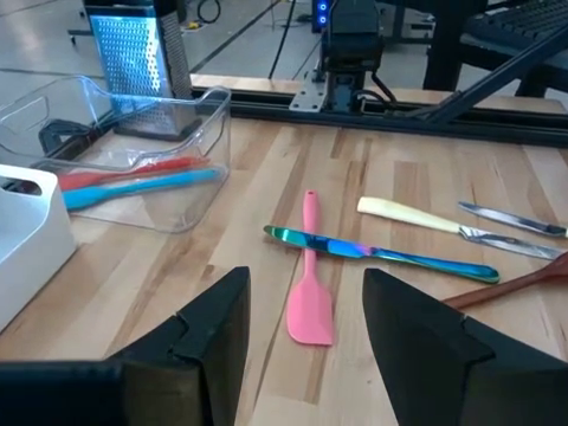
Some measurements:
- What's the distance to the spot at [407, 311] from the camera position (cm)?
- 7.8 cm
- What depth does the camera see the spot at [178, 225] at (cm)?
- 42.7 cm
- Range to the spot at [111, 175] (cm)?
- 49.9 cm
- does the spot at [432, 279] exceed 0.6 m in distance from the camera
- no
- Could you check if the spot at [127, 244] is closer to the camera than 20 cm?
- no
